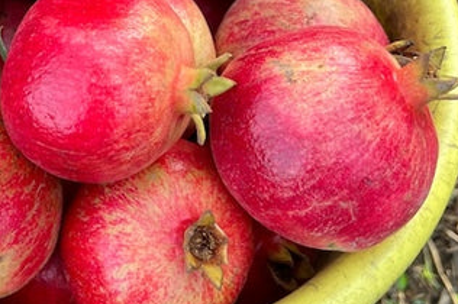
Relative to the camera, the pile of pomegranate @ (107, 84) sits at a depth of 54 centimeters.
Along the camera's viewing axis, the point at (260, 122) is 56 centimeters out.
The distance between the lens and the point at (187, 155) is 60 centimeters.
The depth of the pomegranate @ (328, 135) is 55 centimeters.
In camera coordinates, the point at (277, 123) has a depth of 56 centimeters.
